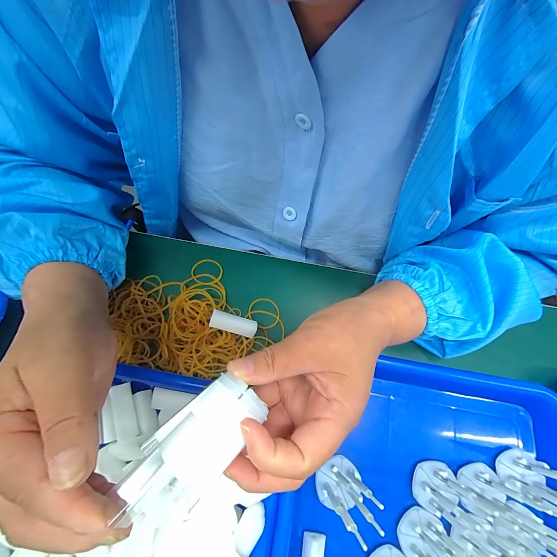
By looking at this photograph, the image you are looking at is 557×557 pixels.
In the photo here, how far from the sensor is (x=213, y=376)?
24.8 cm

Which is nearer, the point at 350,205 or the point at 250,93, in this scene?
the point at 250,93

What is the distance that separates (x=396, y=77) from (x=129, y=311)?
29.1 centimetres

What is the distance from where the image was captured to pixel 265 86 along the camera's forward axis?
18.4 centimetres

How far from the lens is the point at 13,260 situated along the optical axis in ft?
0.680

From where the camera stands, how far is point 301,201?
23.8cm

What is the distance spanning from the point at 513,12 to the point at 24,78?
287 millimetres

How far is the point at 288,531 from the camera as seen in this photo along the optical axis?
21.1 centimetres

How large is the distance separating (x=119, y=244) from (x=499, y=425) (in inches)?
15.86

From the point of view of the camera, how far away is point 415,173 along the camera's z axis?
0.587 feet

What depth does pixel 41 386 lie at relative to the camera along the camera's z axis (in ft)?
0.440

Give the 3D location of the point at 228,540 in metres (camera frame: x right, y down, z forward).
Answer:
(-0.038, 0.197, 0.205)

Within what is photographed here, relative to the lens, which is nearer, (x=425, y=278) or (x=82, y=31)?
(x=82, y=31)

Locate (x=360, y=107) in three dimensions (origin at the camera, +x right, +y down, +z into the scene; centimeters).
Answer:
(5.2, -10.7, 17.2)

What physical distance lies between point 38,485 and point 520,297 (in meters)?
0.326

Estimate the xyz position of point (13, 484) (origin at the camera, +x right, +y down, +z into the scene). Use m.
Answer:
(-0.117, 0.091, 0.121)

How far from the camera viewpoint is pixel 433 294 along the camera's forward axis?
0.731 feet

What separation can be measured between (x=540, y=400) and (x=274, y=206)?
0.299m

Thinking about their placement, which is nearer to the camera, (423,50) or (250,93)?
(423,50)

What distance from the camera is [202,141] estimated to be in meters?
0.215

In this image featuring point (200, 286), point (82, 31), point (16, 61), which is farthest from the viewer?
point (200, 286)

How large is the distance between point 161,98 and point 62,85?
0.284 ft

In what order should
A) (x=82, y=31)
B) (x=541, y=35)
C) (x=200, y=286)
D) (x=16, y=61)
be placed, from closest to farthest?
(x=541, y=35) → (x=82, y=31) → (x=16, y=61) → (x=200, y=286)
